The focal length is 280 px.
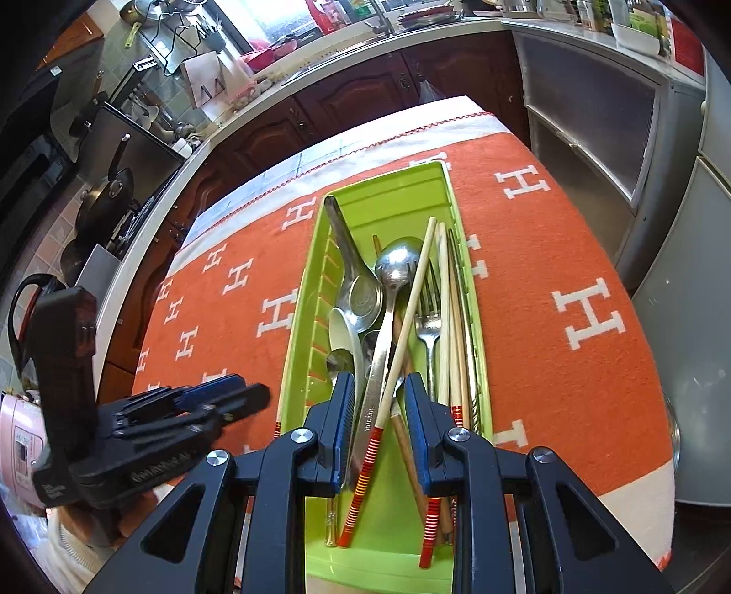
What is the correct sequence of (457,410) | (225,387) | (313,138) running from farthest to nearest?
(313,138) > (225,387) > (457,410)

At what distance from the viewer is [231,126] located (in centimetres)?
71.1

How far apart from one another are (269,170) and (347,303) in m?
0.443

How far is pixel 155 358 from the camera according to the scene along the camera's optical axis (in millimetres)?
344

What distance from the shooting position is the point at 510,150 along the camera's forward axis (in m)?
0.255

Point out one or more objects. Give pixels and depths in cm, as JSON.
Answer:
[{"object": "tray", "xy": [389, 192], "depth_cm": 24.2}]

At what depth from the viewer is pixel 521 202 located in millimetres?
216

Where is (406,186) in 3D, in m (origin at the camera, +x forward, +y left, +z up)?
(0.235, -0.026, 0.117)

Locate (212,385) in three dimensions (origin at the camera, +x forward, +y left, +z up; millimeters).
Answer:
(183, 127, -55)

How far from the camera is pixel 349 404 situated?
0.339ft

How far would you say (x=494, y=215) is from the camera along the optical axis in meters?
0.221

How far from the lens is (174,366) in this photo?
30.8 cm

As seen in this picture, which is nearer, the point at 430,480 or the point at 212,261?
the point at 430,480

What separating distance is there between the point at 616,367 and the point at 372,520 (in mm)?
184

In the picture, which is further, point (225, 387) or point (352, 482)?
point (225, 387)

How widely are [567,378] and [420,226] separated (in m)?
0.176

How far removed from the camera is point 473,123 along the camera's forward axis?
0.307 meters

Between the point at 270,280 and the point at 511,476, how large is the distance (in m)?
0.293
